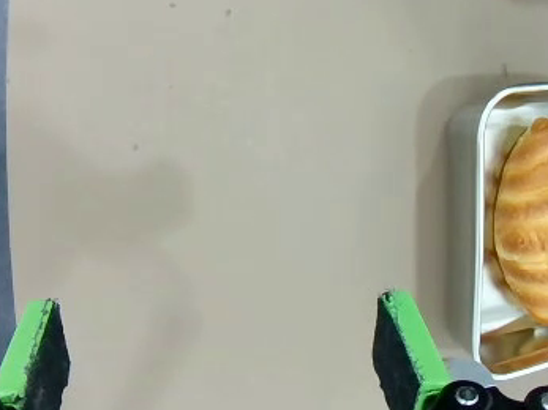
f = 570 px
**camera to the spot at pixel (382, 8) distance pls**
Roughly 33.9 cm.

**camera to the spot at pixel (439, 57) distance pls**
Roughly 35.2 cm.

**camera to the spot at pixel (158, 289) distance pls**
Roughly 34.1 cm.

